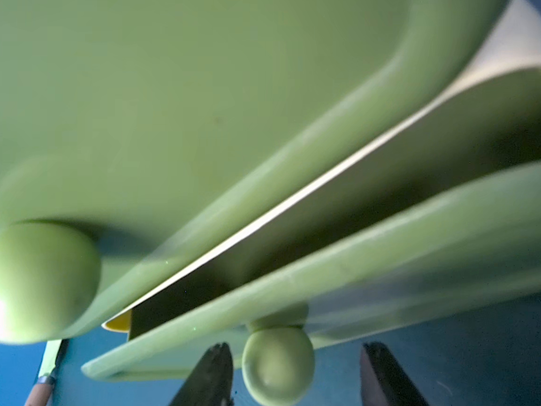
| jaw alignment to the pale green round knob near (29,279) | 0.05 m to the left / 0.05 m up. |
